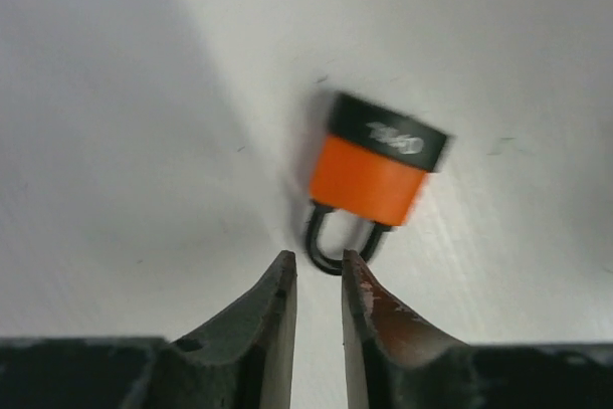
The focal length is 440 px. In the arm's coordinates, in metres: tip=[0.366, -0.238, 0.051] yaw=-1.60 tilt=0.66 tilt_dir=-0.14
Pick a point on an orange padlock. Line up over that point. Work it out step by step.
Orange padlock: pixel (381, 154)
Spot straight below the gripper: (313, 232)
Error right in the image ≈ 0.024 m
Error up in the image ≈ 0.034 m
Image right, in the arm's axes = (cos(yaw), sin(yaw)) = (cos(-1.60), sin(-1.60)) = (-0.029, -1.000)
Image up, in the arm's axes = (-sin(yaw), cos(yaw)) = (1.000, -0.029)
Move = error right · image right + error up · image up = 0.024 · (-0.029, -1.000) + 0.034 · (1.000, -0.029) = (0.033, -0.025) m
Target = tip + move = (0.366, -0.238) + (0.033, -0.025) = (0.399, -0.263) m
Length of the move = √(0.033² + (-0.025)²) = 0.041 m
Lined up to begin with (within 0.02 m)? 0.041 ≥ 0.02, so no
